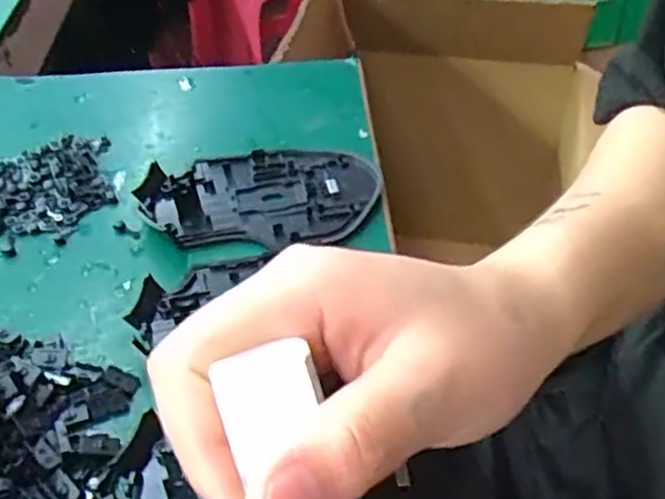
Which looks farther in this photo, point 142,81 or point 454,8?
point 454,8

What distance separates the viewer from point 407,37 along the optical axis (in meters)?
1.126

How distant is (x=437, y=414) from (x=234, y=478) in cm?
5.0

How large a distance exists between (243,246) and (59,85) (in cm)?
20.0

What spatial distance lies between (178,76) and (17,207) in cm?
14.5

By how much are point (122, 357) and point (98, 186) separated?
111 millimetres

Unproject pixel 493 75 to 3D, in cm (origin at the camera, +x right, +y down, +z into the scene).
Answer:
(29.5, -32.0, 130.0)

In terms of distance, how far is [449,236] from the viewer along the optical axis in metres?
1.463

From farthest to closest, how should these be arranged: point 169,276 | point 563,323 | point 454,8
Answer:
point 454,8, point 169,276, point 563,323

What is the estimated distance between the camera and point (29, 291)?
0.307m

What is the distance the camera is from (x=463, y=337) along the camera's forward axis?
18.2cm

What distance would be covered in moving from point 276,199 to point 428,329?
181 millimetres

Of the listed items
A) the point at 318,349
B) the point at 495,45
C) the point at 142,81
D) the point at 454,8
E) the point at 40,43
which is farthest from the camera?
the point at 495,45

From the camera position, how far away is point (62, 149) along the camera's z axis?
0.369 metres

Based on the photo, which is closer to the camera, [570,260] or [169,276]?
[570,260]

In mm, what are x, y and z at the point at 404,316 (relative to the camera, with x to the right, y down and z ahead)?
(18, 17, 180)

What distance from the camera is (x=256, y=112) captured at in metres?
0.409

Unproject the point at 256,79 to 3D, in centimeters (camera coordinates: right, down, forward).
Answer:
(-4.7, -10.4, 42.9)

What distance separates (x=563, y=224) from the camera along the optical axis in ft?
0.839

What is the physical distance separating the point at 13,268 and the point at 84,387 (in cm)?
9.1

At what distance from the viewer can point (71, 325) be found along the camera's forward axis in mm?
290

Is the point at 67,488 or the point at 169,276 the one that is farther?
the point at 169,276

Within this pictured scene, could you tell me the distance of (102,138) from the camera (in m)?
0.388
